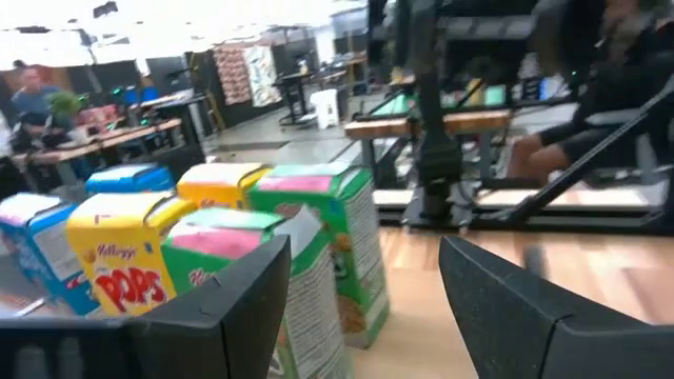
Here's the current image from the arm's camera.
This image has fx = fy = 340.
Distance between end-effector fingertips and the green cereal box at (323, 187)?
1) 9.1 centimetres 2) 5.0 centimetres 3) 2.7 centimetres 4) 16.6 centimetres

1

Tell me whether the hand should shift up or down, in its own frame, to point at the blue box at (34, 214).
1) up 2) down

2

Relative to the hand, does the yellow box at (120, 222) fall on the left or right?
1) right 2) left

2

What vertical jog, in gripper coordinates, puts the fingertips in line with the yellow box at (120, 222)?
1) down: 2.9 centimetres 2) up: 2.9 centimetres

1

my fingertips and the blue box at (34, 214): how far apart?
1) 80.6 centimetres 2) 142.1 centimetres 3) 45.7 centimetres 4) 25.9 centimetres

4

